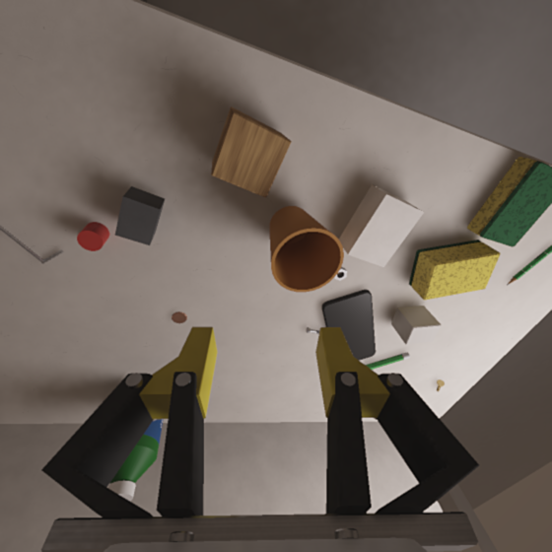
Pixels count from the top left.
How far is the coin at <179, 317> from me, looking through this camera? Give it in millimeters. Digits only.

377

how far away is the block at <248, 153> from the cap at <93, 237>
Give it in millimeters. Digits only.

176

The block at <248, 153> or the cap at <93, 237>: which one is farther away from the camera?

cap

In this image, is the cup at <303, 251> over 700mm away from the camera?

no

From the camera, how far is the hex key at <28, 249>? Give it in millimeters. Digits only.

292

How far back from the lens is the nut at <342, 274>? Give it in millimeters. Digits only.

379

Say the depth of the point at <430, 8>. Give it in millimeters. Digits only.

796

